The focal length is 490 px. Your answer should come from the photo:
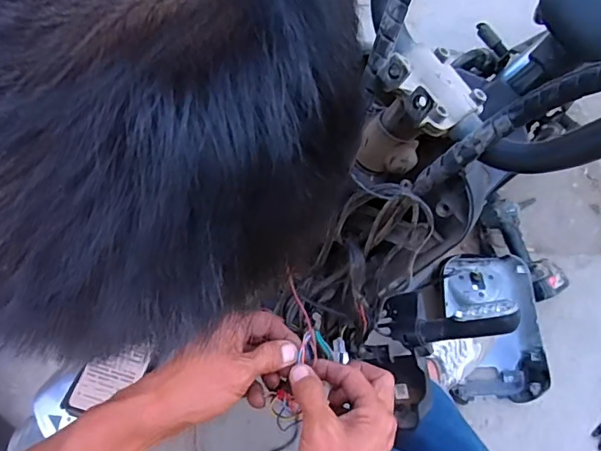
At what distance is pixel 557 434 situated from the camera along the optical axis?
38.51 inches

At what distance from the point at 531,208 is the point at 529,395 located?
1.480 feet

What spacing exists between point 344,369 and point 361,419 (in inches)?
1.97

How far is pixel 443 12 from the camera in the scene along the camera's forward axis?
1440 mm

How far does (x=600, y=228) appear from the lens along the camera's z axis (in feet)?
3.785

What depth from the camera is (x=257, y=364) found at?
396mm

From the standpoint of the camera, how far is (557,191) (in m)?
1.227

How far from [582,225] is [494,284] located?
31.9 centimetres

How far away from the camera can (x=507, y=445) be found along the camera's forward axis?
0.977 metres

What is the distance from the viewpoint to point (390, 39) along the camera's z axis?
29.6 centimetres

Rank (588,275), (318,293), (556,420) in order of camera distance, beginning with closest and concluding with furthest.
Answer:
(318,293) → (556,420) → (588,275)

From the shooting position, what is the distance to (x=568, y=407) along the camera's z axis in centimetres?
98.7

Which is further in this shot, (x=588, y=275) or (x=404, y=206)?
(x=588, y=275)

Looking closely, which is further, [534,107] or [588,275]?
[588,275]

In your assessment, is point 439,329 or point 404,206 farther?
point 439,329

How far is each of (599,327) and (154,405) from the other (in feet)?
3.398

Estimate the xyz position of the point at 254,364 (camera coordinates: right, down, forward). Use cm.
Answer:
(-3.7, 11.2, 39.3)

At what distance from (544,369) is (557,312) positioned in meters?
0.176

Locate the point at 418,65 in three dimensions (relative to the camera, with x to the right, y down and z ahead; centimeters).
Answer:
(7.7, -10.5, 32.1)

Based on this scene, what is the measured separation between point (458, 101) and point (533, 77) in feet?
2.095

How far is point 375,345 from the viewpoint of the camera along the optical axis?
517 mm

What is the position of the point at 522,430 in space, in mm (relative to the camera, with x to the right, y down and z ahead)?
(445, 411, 982)

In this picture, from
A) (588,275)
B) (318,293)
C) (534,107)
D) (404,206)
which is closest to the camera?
(534,107)
